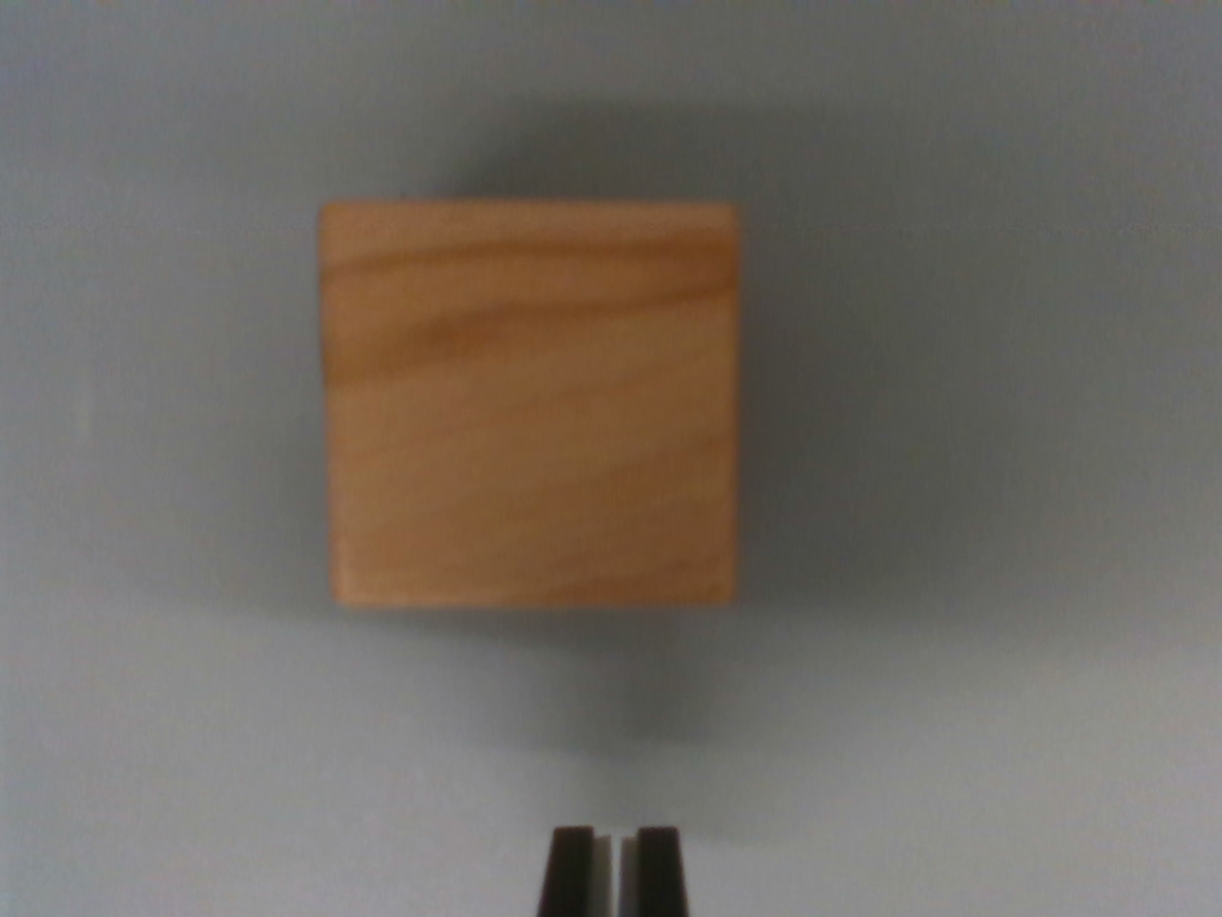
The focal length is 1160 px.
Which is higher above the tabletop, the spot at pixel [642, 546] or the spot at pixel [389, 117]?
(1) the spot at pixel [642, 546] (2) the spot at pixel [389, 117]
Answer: (1) the spot at pixel [642, 546]
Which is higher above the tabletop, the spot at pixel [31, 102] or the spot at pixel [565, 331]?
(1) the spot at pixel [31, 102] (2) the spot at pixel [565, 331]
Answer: (2) the spot at pixel [565, 331]
